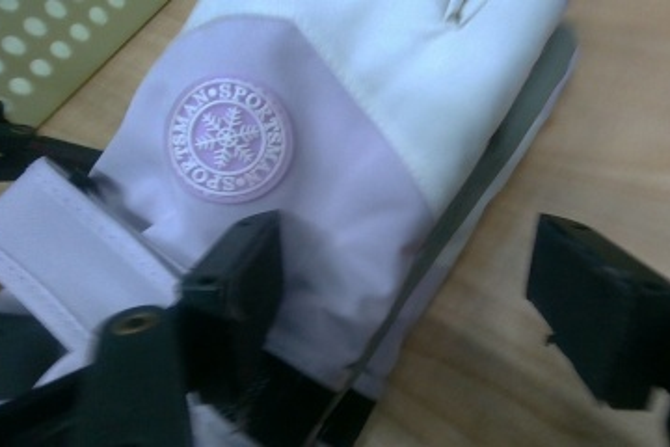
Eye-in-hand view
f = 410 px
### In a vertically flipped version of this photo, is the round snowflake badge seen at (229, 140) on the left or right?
left

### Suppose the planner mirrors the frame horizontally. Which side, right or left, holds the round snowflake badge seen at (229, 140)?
right

